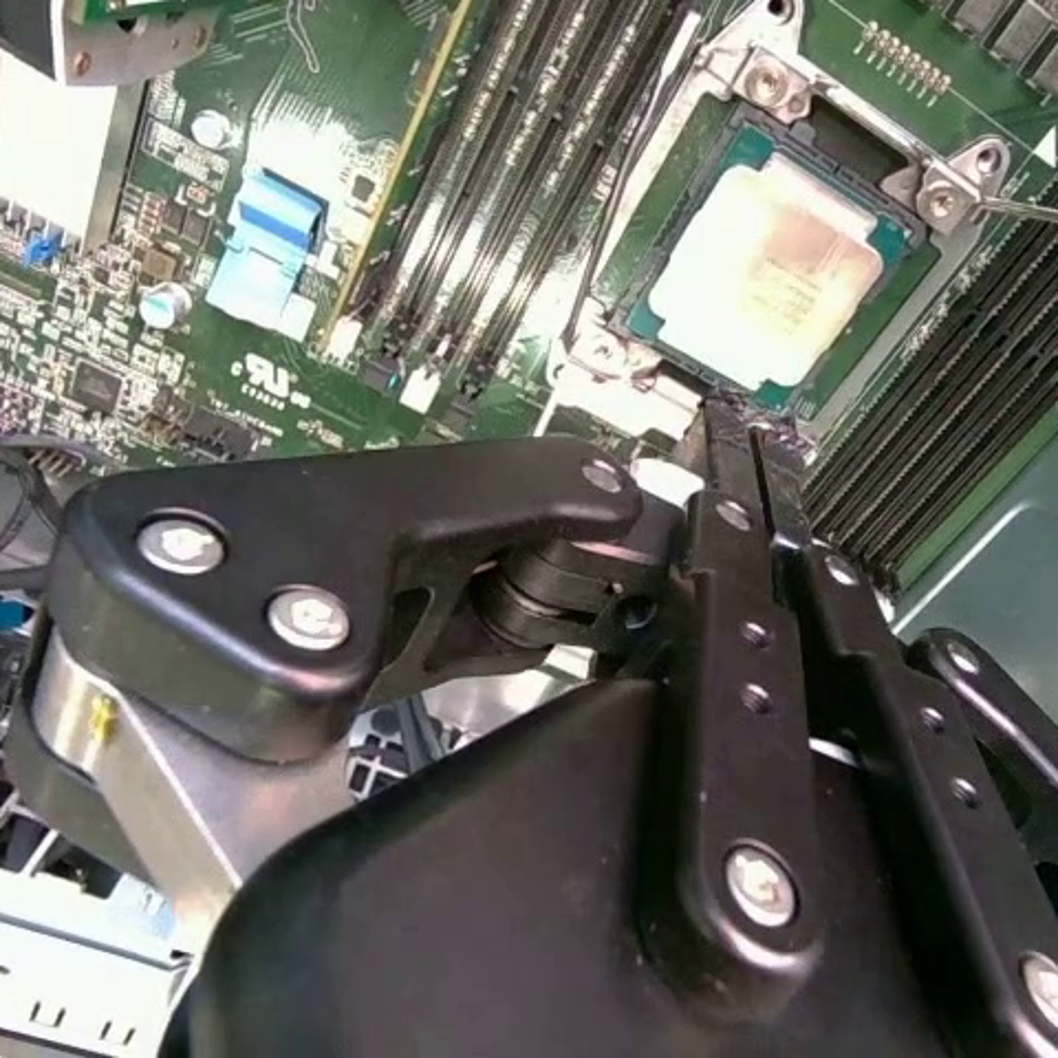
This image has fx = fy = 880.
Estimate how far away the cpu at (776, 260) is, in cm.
19.6
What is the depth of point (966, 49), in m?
0.18
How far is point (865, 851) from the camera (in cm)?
8.1
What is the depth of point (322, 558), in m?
0.08
